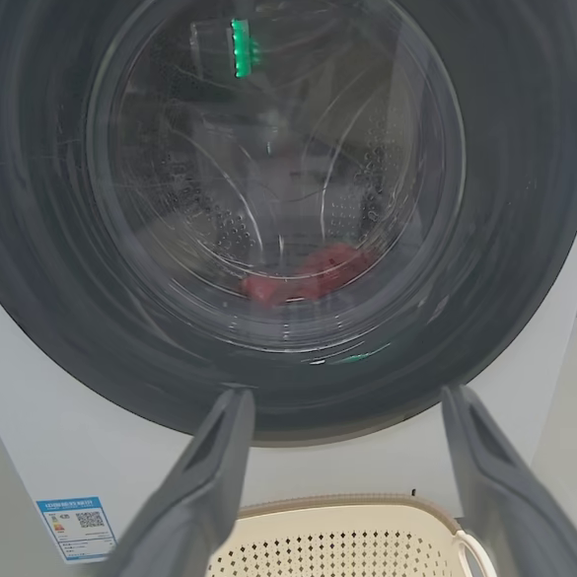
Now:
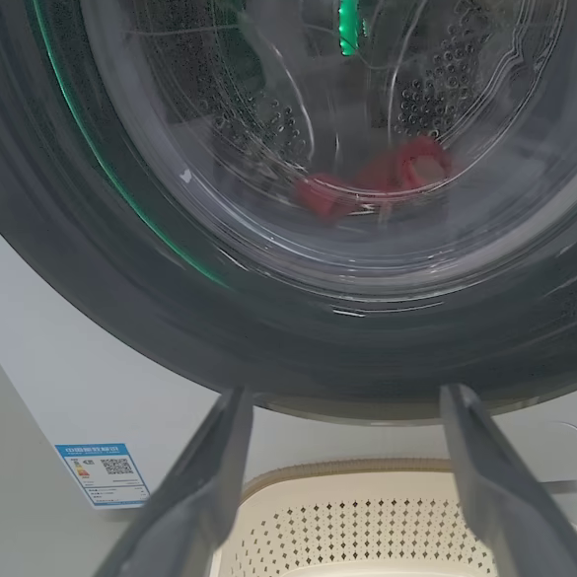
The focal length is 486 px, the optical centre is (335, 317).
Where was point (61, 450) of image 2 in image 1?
[41, 505]
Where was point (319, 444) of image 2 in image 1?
[268, 488]
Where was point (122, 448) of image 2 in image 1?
[96, 501]
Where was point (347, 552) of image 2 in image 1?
out of view
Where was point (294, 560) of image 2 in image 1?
out of view
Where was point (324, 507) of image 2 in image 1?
[273, 542]
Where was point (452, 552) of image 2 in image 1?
out of view
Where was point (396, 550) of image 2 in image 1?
out of view
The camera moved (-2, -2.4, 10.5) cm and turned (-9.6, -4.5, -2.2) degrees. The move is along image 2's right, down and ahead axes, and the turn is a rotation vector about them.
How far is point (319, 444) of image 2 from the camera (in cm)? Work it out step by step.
Match in image 1: (268, 488)
Lens distortion: small
Without the rotation = (268, 488) rotated by (9.6, 4.5, 2.2) degrees = (304, 398)
Shift in y = 398 − 444 = -46 px
Pixels from centre = 398 − 317 = 81 px
Depth = (focal length × move down − pixels from centre × move ahead) ÷ shift = (486 × (-2.4) − 81 × 10.5) ÷ (-46) = (-1166.4 − 850.5) ÷ (-46) = -2016.9 ÷ (-46) = 43.8 cm
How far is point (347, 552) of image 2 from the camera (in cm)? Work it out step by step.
Match in image 1: out of view, so can't triangulate
Depth ≈ 44.6 cm
